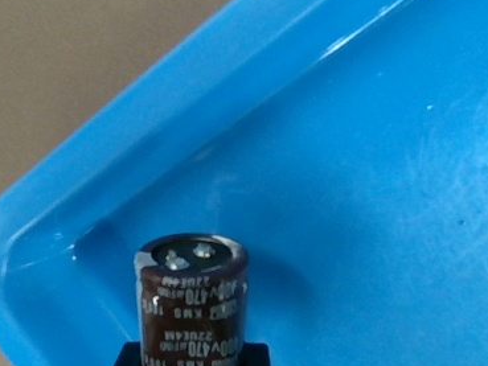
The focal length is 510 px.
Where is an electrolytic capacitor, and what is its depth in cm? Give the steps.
Location: (192, 352)
Edges: (140, 352), (241, 352)
Apparent size = 241 − 140 = 101 px
Actual size ≈ 2.7 cm
Depth = focal length × actual size ÷ apparent size = 510 × 2.7 ÷ 101 = 13.6 cm
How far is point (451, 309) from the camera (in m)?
0.157
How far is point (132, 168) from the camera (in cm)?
15.0
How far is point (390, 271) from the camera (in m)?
0.158
